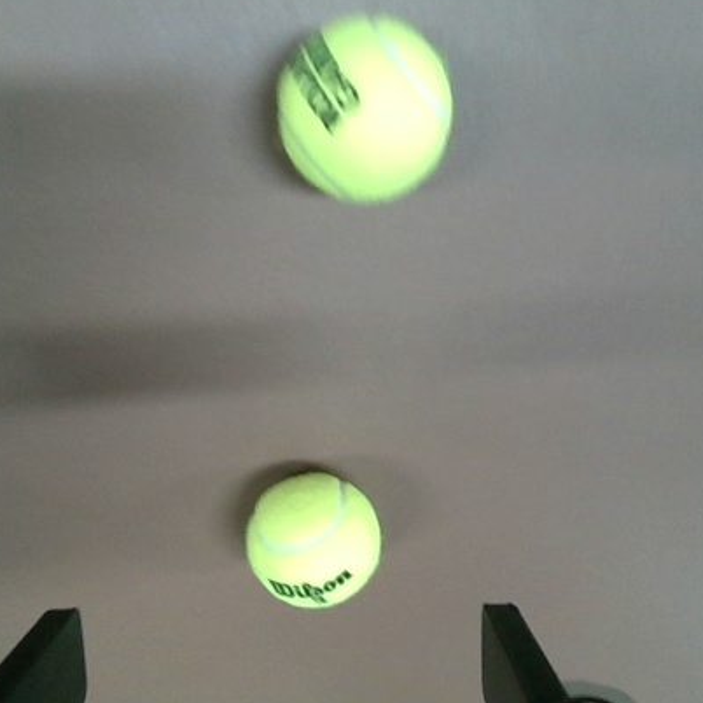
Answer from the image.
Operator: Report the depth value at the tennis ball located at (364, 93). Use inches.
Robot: ~9.5 in
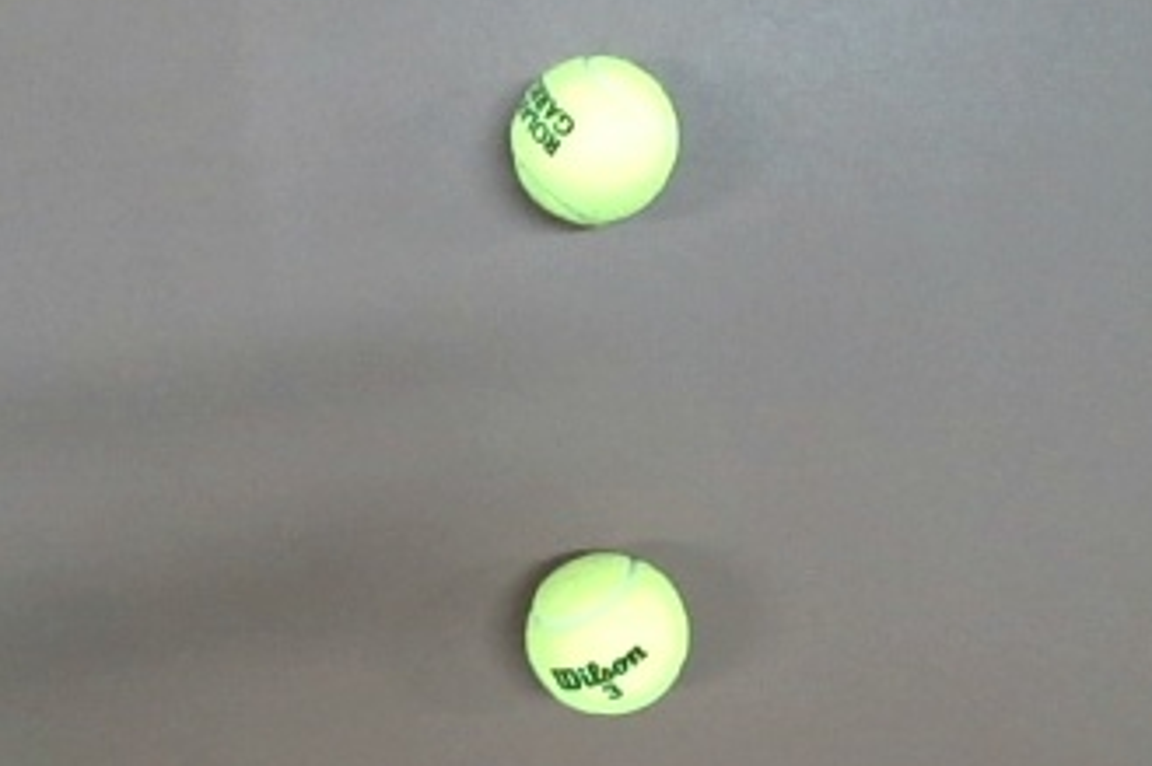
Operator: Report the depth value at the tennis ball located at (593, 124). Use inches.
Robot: ~20.8 in
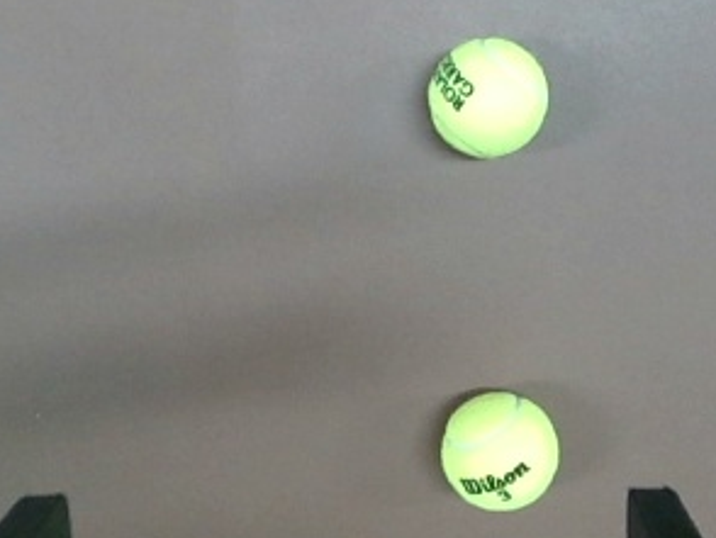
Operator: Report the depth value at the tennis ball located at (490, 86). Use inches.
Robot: ~20.2 in
